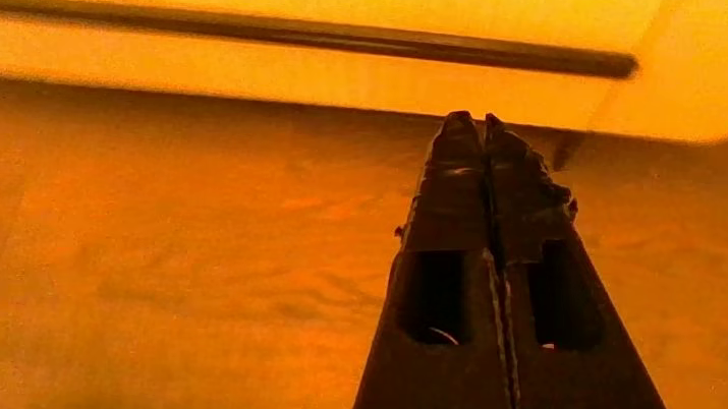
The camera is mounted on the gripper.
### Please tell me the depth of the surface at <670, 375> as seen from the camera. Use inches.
28.1 in.

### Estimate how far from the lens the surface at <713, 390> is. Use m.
0.703 m.

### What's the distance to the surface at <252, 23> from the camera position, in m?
0.561 m.

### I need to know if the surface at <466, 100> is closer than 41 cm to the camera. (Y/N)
N.

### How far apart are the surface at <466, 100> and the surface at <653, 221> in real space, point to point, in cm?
30.5 cm.

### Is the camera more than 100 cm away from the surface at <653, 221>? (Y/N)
N.

